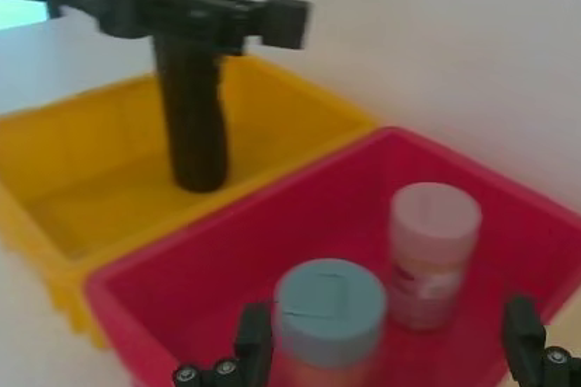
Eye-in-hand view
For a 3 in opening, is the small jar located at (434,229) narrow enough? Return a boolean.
True
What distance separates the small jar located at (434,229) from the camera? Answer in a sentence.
The small jar located at (434,229) lies at roughly 0.298 m from the camera.
